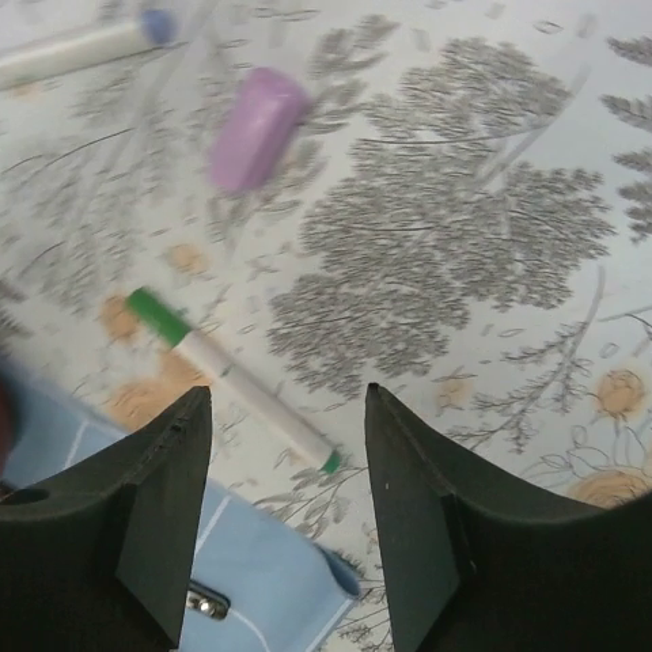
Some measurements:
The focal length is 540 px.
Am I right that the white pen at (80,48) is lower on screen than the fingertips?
No.
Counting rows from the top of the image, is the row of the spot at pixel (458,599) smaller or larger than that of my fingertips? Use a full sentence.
The row number is larger for the spot at pixel (458,599).
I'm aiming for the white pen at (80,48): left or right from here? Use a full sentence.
The white pen at (80,48) is positioned to the gripper's left.
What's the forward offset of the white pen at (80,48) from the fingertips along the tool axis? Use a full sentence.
Moving straight along its axis, the tool tip reaches the level of the white pen at (80,48) after 13.6 cm.
